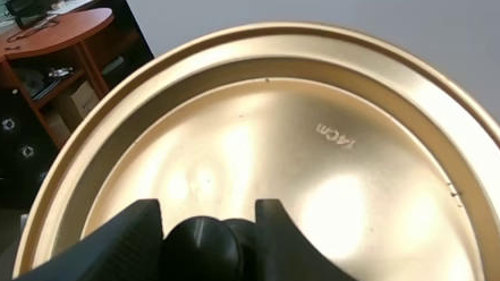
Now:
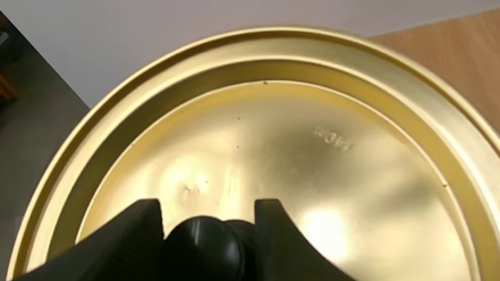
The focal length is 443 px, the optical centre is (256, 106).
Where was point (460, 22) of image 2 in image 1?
out of view
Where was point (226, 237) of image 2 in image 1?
on the gripper
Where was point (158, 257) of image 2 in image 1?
on the gripper
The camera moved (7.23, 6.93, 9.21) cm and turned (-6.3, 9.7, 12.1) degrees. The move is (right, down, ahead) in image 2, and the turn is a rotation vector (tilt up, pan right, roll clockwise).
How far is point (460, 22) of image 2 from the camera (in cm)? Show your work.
Same point in image 1: out of view, so can't triangulate
Depth ≈ 49.3 cm
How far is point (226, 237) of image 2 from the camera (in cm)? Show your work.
Same point in image 1: it moves with the camera, so can't triangulate
Depth ≈ 11.5 cm
